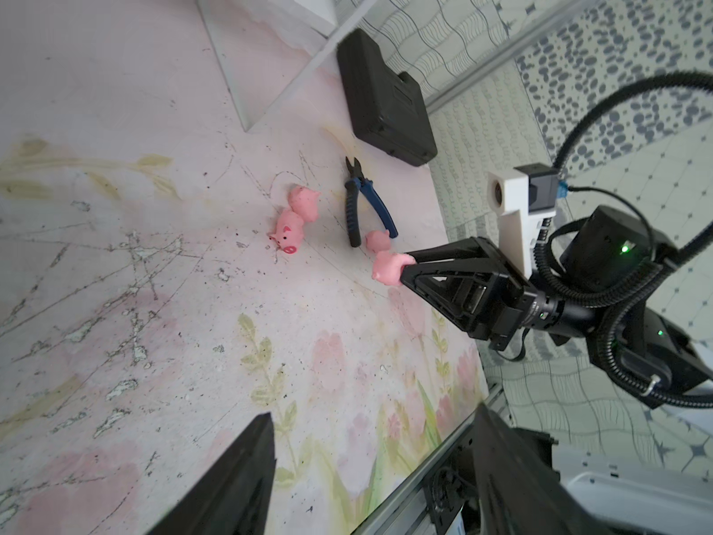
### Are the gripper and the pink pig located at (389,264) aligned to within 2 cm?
no

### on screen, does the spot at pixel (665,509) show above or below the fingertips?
below

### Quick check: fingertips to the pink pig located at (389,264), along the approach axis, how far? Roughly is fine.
approximately 17 cm

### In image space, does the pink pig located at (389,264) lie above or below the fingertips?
above

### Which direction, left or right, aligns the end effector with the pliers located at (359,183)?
left

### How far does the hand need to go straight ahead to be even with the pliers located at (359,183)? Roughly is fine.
approximately 42 cm

